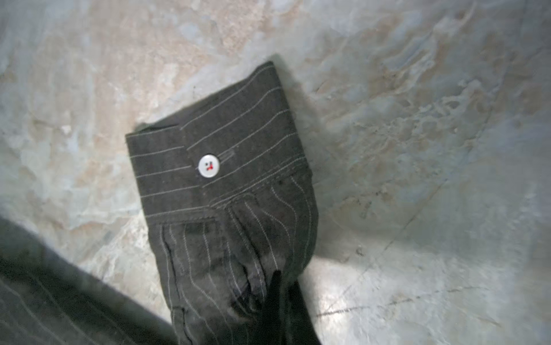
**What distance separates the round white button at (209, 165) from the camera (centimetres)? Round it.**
11 centimetres

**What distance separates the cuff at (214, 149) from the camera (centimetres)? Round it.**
11 centimetres

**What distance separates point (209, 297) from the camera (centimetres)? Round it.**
11 centimetres

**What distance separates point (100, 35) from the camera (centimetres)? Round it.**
12 centimetres

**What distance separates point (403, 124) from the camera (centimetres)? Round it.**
9 centimetres

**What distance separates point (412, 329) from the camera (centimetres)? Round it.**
10 centimetres

